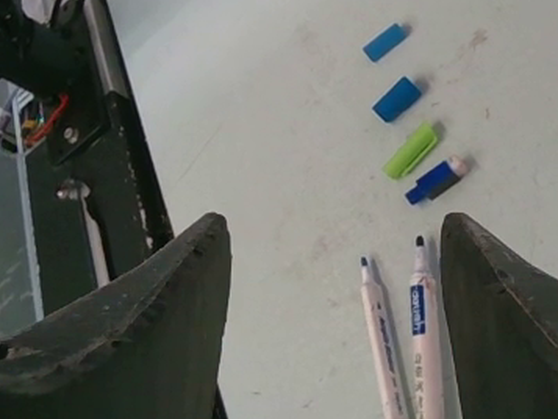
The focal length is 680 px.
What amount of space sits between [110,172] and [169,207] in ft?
0.281

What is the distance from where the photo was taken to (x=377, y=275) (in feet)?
1.359

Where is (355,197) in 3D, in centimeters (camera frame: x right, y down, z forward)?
(5.1, -0.8, 44.1)

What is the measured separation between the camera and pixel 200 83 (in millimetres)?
567

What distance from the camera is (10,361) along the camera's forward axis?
0.251ft

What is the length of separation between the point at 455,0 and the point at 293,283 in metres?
0.221

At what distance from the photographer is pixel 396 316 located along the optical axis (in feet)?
1.306

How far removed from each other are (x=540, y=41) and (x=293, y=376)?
257 millimetres

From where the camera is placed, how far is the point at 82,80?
2.141ft

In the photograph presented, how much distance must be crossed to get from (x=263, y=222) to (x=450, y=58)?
0.562 feet

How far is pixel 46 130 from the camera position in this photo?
25.80 inches

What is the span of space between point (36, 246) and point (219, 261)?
51.8 centimetres

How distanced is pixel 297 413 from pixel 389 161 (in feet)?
0.536

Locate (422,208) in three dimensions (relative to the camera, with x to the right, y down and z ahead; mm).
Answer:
(89, -1, 410)

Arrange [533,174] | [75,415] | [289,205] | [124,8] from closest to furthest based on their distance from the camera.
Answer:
[75,415] < [533,174] < [289,205] < [124,8]

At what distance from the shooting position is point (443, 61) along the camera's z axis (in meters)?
0.435

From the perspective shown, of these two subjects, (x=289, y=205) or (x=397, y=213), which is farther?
(x=289, y=205)

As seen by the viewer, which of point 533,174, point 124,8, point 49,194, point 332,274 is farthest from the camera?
point 124,8

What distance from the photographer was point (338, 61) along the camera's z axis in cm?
48.7

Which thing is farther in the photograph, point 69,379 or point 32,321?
point 32,321

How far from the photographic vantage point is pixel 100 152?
2.001 feet

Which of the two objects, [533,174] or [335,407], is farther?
[335,407]

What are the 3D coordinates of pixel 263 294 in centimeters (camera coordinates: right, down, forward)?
(-0.9, 5.6, 45.9)
